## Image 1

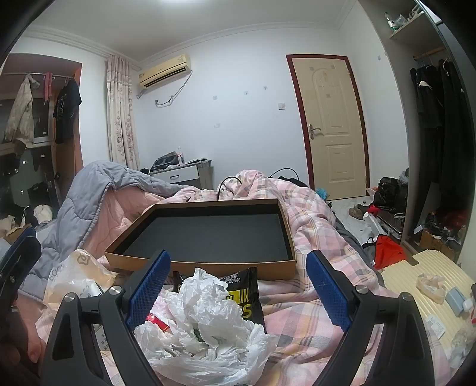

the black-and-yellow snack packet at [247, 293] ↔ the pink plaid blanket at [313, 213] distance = 334 mm
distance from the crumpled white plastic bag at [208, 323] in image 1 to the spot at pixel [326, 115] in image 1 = 2429 mm
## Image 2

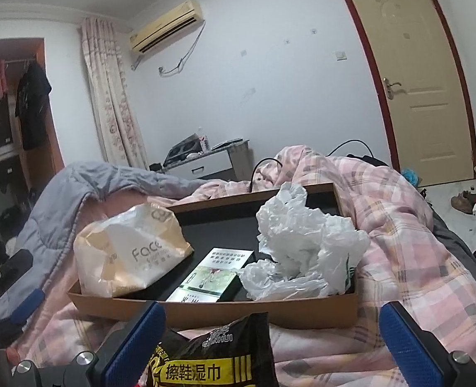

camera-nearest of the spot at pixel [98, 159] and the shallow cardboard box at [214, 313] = the shallow cardboard box at [214, 313]
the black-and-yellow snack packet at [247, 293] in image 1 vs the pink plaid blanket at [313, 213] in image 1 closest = the black-and-yellow snack packet
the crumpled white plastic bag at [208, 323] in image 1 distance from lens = 110 mm
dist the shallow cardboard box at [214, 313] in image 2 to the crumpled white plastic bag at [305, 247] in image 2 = 86 mm
